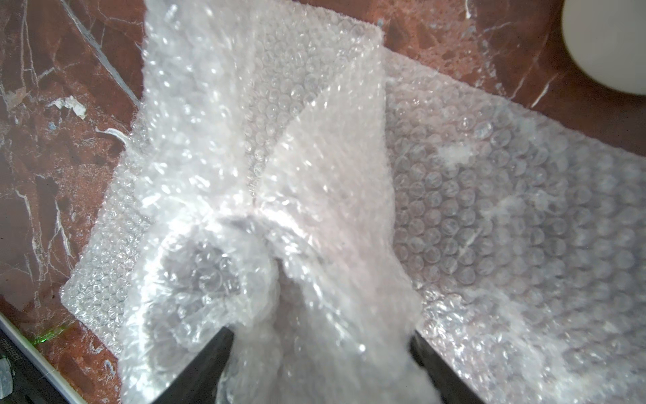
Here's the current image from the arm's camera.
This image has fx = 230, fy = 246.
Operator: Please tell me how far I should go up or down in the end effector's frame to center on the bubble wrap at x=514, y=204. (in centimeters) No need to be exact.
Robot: 3 cm up
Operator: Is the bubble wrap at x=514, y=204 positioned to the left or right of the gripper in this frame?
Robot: right
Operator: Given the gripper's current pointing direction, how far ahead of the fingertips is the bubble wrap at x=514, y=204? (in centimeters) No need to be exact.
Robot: ~6 cm
